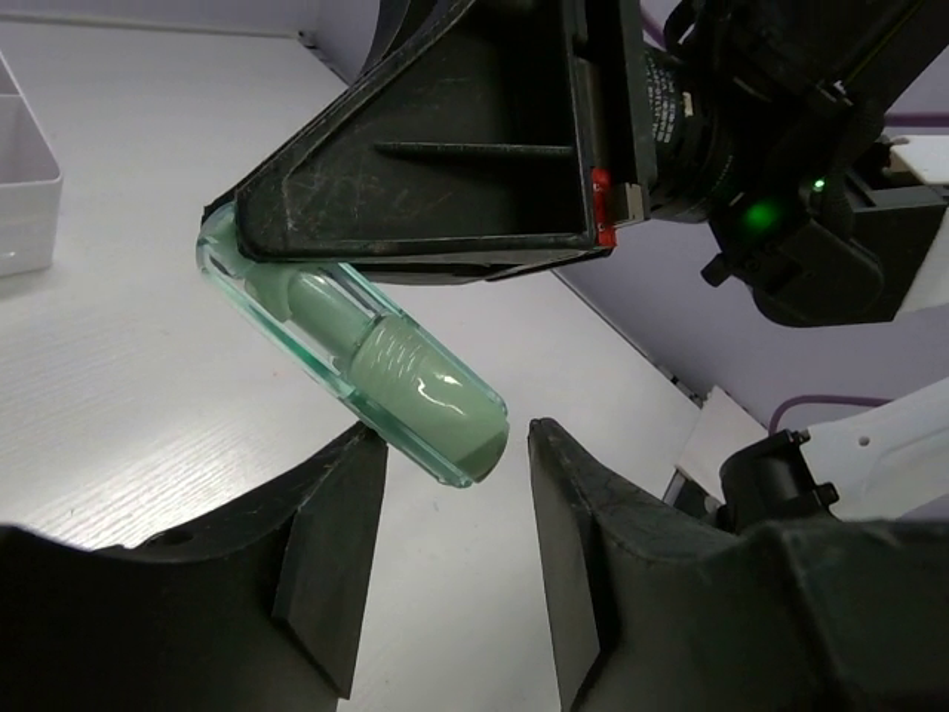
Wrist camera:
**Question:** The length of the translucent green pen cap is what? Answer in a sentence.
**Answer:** Measured end to end, the translucent green pen cap is approximately 8 cm.

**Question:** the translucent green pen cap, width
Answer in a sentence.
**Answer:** The translucent green pen cap measures 2 cm across.

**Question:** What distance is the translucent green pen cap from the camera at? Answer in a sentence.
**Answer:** Relative to the camera, the translucent green pen cap sits at a depth of 12 cm.

